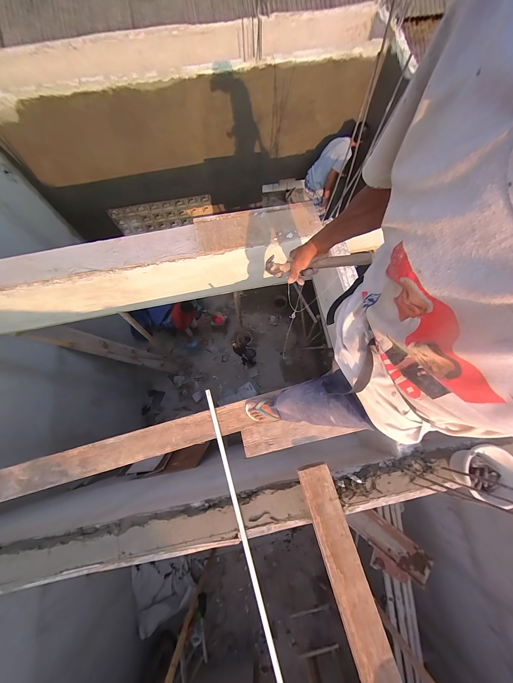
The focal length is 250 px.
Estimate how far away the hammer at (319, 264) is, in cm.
68.4
